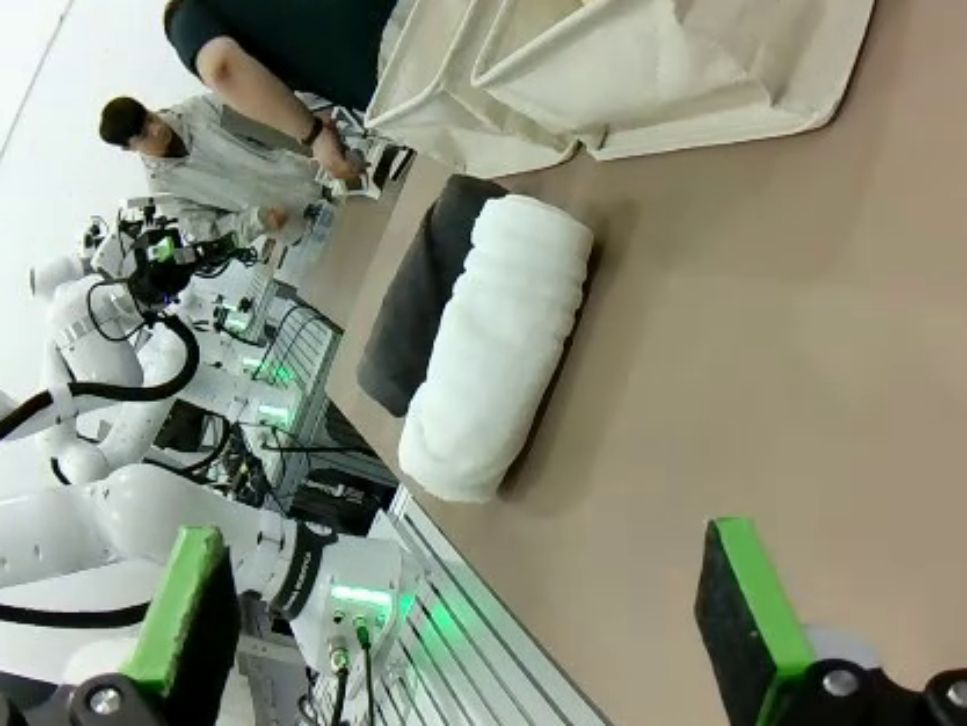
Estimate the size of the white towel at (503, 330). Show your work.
Real span ≈ 20.6 cm
Opposite edges: (444, 496), (548, 206)
Span in the image = √((548 − 444)² + (496 − 206)²) = 308 px
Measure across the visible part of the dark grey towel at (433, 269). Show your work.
Real span ≈ 20.9 cm
Opposite edges: (377, 400), (473, 179)
Span in the image = √((473 − 377)² + (400 − 179)²) = 241 px
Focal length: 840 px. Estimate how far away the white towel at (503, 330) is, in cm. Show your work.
Distance from the camera = focal length × real span ÷ span in the image = 840 × 20.6 ÷ 308 = 56.2 cm
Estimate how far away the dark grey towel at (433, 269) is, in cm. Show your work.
Distance from the camera = focal length × real span ÷ span in the image = 840 × 20.9 ÷ 241 = 72.8 cm
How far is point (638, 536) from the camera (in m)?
0.43
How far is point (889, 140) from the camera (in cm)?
36.1
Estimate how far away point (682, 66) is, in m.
0.41
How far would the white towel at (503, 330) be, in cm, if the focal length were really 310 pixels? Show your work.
Distance from the camera = focal length × real span ÷ span in the image = 310 × 20.6 ÷ 308 = 20.7 cm
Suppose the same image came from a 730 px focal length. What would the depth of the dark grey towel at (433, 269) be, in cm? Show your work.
Distance from the camera = focal length × real span ÷ span in the image = 730 × 20.9 ÷ 241 = 63.3 cm
